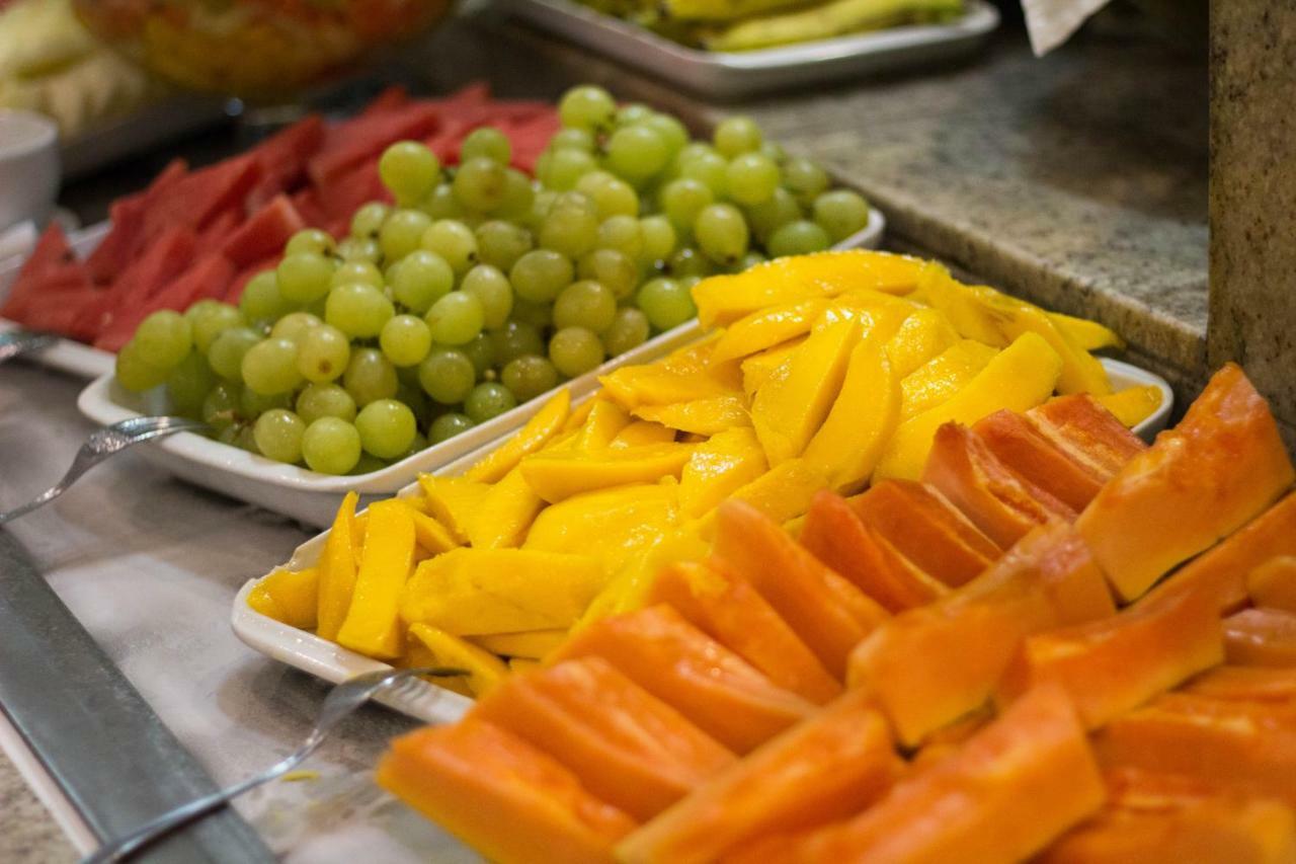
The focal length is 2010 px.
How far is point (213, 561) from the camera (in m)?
0.926
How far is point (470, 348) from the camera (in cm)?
95.5
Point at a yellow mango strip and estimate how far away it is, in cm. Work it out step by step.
Pixel: (801, 283)
Opposite edges: (695, 301), (920, 262)
Size in pixels = sqrt((920 - 695)^2 + (301 - 262)^2) = 228 px
Real size ≈ 10.4 cm
Depth = focal length * real size / size in pixels = 2010 * 10.4 / 228 = 91.7 cm
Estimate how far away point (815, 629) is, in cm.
69.8
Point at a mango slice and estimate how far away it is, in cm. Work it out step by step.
Pixel: (499, 590)
Opposite edges: (361, 573), (602, 581)
Size in pixels = sqrt((602 - 361)^2 + (581 - 573)^2) = 241 px
Real size ≈ 9.2 cm
Depth = focal length * real size / size in pixels = 2010 * 9.2 / 241 = 76.7 cm
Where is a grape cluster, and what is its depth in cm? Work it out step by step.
Pixel: (485, 283)
Opposite edges: (128, 387), (811, 164)
Size in pixels = sqrt((811 - 128)^2 + (387 - 164)^2) = 718 px
Real size ≈ 34.9 cm
Depth = focal length * real size / size in pixels = 2010 * 34.9 / 718 = 97.7 cm
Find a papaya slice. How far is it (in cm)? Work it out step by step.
Pixel: (971, 798)
Opposite edges: (735, 860), (1092, 754)
Size in pixels = sqrt((1092 - 735)^2 + (860 - 754)^2) = 372 px
Real size ≈ 11.6 cm
Depth = focal length * real size / size in pixels = 2010 * 11.6 / 372 = 62.7 cm
